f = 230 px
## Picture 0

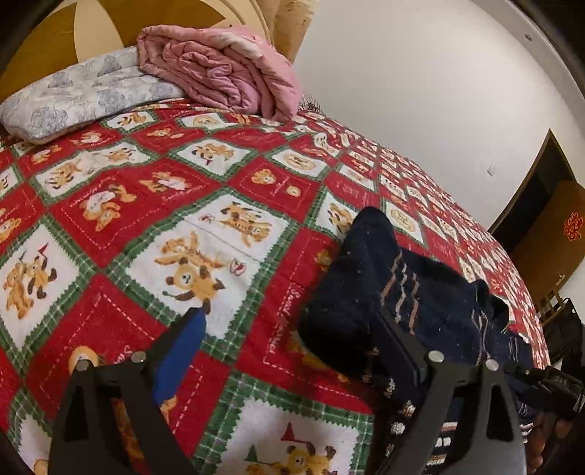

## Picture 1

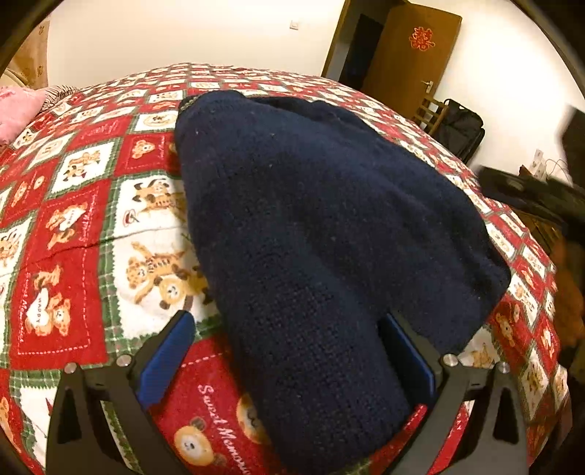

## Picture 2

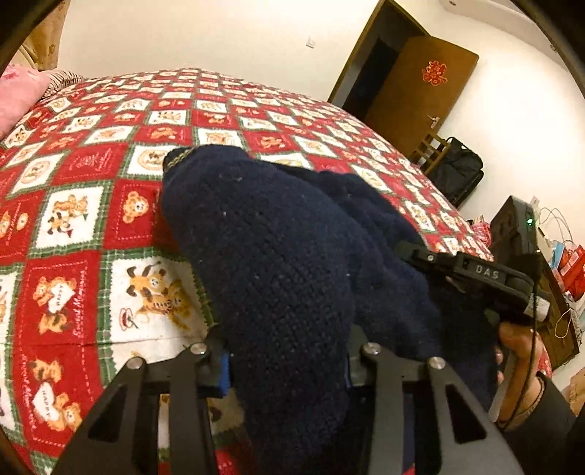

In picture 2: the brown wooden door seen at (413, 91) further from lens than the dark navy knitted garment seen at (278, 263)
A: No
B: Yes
B

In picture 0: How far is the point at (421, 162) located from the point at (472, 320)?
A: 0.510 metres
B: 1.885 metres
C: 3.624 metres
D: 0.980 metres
B

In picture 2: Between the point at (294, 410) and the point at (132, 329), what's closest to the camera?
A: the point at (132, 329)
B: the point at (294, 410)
B

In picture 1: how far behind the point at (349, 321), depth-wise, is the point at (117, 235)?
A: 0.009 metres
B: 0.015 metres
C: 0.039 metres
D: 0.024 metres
C

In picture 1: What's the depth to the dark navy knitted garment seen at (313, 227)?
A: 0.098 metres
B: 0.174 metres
A

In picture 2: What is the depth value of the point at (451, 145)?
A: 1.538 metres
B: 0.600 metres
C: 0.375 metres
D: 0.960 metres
A

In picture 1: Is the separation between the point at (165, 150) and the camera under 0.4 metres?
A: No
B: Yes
B

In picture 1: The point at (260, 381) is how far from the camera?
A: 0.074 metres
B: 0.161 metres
A

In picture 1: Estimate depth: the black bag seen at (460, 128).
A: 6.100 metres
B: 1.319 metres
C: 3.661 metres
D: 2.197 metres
B

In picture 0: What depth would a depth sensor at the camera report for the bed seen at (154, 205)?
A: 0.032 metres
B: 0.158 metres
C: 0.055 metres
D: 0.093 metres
B

